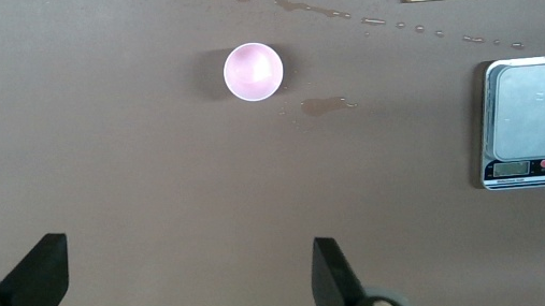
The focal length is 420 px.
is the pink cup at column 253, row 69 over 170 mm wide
No
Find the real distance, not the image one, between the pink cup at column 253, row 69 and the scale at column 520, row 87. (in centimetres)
Around 38.6 cm
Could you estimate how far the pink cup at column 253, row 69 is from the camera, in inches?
Around 24.1 in
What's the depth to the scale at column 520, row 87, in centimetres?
Around 59.4 cm
